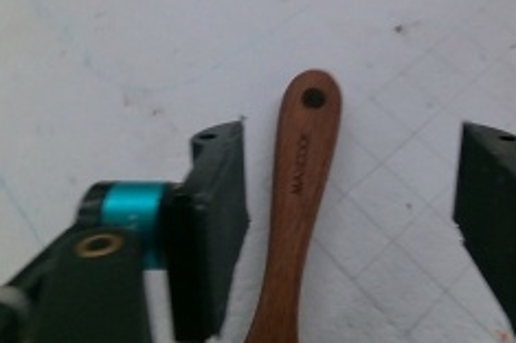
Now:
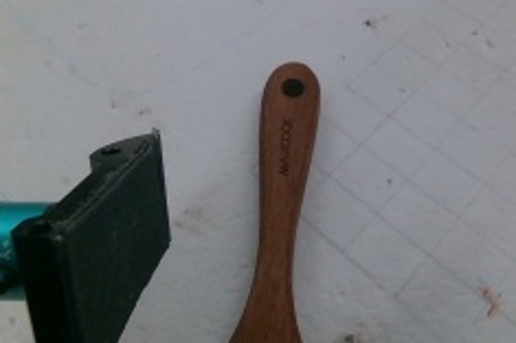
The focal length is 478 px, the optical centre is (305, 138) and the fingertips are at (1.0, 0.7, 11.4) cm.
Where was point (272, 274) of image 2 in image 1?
[276, 304]
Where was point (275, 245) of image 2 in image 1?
[282, 271]
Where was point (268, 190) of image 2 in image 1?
[280, 209]
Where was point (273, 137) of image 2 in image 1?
[288, 152]
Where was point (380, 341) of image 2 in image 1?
out of view
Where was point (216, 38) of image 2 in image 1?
[237, 36]
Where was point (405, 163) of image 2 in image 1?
[427, 187]
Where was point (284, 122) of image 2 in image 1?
[301, 136]
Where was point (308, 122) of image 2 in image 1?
[327, 137]
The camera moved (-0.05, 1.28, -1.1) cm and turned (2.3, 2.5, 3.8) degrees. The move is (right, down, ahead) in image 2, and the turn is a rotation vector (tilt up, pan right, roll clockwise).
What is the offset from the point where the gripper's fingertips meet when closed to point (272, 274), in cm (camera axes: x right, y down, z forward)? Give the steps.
In image 1: (276, 304)
Lens distortion: small
Corrected for the turn = (276, 304) rotated by (-2.3, -2.5, -3.8) degrees = (266, 329)
Parallax in y = 329 - 274 = 55 px
Pixels from centre = 329 - 138 = 191 px
Depth = (focal length * move down - pixels from centre * move ahead) / parallax = (478 * 1.28 - 191 * (-1.1)) / 55 = (611.84 - (-210.1)) / 55 = 821.94 / 55 = 14.9 cm
Right of the camera = (x - centre x) * depth / focal length = (272 - 305) * 14.9 / 478 = -1.0 cm
Down from the camera = (y - centre y) * depth / focal length = (274 - 138) * 14.9 / 478 = 4.2 cm
Offset = (right, down, depth) - fingertips = (-1.0, 4.2, 14.9) - (1.0, 0.7, 11.4) = (-2.0, 3.5, 3.5) cm
Between the fingers? no
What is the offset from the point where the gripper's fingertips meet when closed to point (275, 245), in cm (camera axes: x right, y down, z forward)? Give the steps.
In image 1: (282, 271)
Lens distortion: small
Corrected for the turn = (282, 271) rotated by (-2.3, -2.5, -3.8) degrees = (270, 294)
Parallax in y = 294 - 245 = 49 px
Pixels from centre = 294 - 138 = 156 px
Depth = (focal length * move down - pixels from centre * move ahead) / parallax = (478 * 1.28 - 156 * (-1.1)) / 49 = (611.84 - (-171.6)) / 49 = 783.44 / 49 = 16.0 cm
Right of the camera = (x - centre x) * depth / focal length = (275 - 305) * 16.0 / 478 = -1.0 cm
Down from the camera = (y - centre y) * depth / focal length = (245 - 138) * 16.0 / 478 = 3.6 cm
Offset = (right, down, depth) - fingertips = (-1.0, 3.6, 16.0) - (1.0, 0.7, 11.4) = (-2.0, 2.9, 4.6) cm
Between the fingers? no
